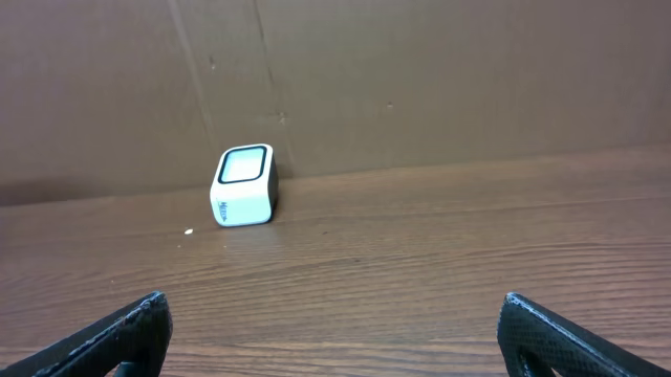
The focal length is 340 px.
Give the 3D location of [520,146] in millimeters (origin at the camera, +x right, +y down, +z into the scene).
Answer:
(327, -72, 589)

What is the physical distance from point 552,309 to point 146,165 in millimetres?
720

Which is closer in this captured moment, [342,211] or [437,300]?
[437,300]

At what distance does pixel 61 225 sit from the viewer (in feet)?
2.057

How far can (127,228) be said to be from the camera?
575 mm

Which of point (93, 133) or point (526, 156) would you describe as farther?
point (93, 133)

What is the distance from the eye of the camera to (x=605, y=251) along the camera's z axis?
1.167 ft

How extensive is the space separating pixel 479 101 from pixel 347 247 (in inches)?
13.46

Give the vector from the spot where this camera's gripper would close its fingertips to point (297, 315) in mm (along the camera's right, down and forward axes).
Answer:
(-35, 95, 247)

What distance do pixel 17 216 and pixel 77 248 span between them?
0.994ft

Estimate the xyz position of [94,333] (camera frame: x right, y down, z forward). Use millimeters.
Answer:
(-48, 30, 69)

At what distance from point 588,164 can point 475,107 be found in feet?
0.641

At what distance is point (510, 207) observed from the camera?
1.495 feet

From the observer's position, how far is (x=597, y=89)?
1.754ft

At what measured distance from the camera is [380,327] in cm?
31.4

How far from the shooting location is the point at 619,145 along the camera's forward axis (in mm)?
567

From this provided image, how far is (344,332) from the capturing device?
0.315 metres

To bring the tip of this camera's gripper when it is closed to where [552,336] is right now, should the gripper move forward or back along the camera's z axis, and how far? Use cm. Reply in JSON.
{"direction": "back", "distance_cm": 2.3}

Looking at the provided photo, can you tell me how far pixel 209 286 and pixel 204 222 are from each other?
0.555ft

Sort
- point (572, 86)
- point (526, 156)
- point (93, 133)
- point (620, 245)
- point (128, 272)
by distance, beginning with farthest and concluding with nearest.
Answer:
point (93, 133), point (526, 156), point (572, 86), point (128, 272), point (620, 245)

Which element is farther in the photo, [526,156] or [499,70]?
[526,156]

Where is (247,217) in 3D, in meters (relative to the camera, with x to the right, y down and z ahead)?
(-0.128, 0.046, 0.515)

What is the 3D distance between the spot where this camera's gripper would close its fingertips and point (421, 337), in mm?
237

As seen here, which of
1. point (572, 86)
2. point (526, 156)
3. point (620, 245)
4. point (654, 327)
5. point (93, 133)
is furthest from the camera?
point (93, 133)

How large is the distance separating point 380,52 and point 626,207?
1.312 ft

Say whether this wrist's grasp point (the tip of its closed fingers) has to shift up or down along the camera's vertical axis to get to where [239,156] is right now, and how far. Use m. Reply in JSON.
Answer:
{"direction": "up", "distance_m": 0.085}

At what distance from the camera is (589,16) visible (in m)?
0.493
